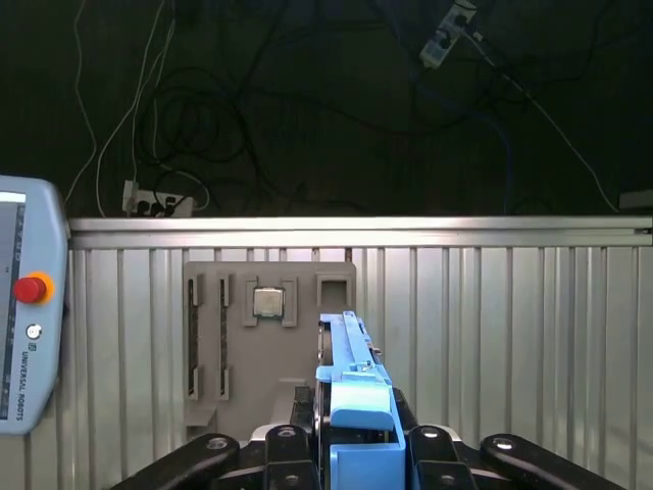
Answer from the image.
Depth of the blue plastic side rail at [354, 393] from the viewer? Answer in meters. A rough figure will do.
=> I'd estimate 0.13 meters.
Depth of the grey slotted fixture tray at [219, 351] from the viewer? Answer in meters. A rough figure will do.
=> I'd estimate 0.47 meters.
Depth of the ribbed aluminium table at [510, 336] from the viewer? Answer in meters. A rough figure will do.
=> I'd estimate 0.50 meters.
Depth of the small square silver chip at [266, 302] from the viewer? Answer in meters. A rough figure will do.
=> I'd estimate 0.47 meters.
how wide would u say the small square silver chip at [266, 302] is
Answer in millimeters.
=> Maybe 35 millimeters.
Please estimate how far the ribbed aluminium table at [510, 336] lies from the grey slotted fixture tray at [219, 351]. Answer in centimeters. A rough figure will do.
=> Straight line: 35 centimeters.
